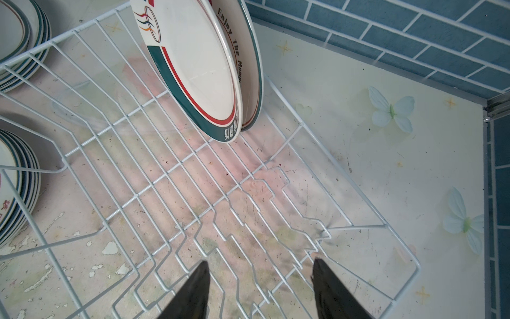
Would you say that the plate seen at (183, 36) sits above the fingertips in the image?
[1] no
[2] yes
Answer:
[2] yes
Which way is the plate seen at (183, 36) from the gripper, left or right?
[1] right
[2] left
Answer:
[2] left
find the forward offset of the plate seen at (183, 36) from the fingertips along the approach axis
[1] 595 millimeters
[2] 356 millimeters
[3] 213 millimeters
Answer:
[3] 213 millimeters
